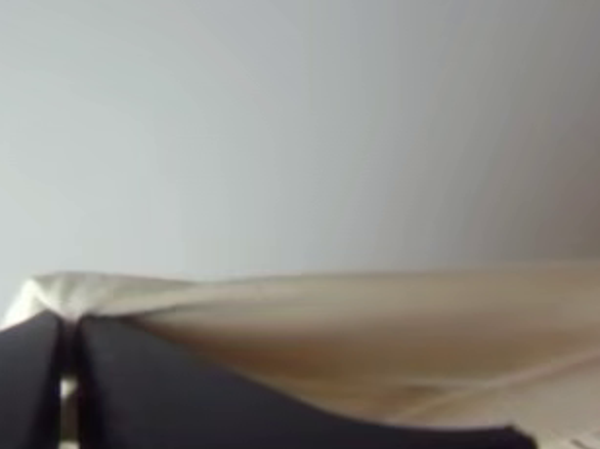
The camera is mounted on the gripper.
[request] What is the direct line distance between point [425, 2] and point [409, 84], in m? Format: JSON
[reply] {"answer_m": 0.088}
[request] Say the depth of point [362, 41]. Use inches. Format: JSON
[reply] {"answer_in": 25.3}
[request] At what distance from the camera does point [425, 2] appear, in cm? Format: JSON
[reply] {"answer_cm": 66.3}
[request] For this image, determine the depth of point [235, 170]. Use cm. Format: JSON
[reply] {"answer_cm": 61.2}
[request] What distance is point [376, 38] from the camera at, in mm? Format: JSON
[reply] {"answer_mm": 648}
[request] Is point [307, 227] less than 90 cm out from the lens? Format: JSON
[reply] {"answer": true}
